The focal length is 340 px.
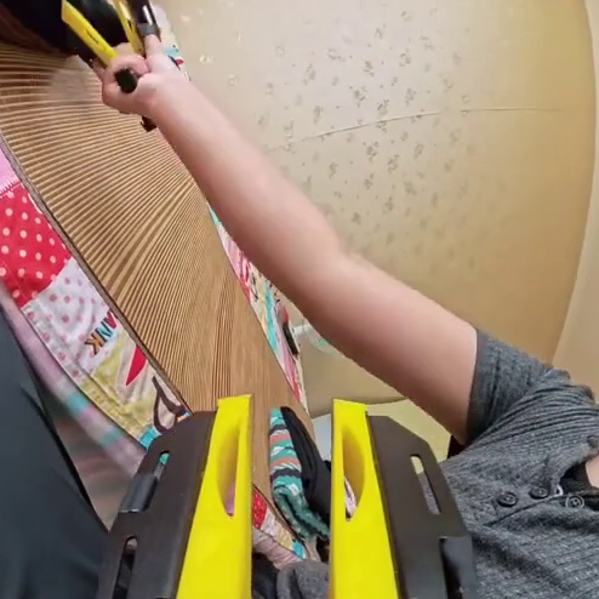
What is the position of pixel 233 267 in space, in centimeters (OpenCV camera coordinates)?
(-26.2, -13.5, 138.7)

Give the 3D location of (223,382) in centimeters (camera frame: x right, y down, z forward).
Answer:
(-19.7, 20.8, 85.3)

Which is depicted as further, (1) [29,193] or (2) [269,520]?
(2) [269,520]

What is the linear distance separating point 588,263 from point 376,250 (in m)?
2.104

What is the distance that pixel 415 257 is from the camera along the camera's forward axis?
8.260 feet

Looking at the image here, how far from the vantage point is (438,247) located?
98.25 inches

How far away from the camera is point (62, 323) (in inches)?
14.53

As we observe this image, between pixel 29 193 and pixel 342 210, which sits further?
pixel 342 210

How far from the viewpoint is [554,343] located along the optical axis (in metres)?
3.124

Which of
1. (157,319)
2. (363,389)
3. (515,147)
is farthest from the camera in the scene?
(363,389)

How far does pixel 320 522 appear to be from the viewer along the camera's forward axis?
92.2 cm

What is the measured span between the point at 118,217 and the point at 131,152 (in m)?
0.231

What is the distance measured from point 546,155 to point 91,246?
290.4cm

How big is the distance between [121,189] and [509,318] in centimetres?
323.8

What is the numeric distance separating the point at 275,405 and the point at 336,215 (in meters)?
1.413

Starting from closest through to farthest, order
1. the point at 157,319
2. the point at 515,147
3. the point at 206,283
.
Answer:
1. the point at 157,319
2. the point at 206,283
3. the point at 515,147

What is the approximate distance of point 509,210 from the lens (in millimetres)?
2368

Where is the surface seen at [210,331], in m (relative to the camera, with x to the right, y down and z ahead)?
(-0.232, 0.077, 0.879)

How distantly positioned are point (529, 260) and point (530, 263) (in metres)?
0.048

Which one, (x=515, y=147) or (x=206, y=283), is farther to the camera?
(x=515, y=147)

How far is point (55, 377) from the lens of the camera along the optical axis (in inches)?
14.32

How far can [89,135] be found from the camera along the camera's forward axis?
0.522 m

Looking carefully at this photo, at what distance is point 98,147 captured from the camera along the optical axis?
21.70 inches
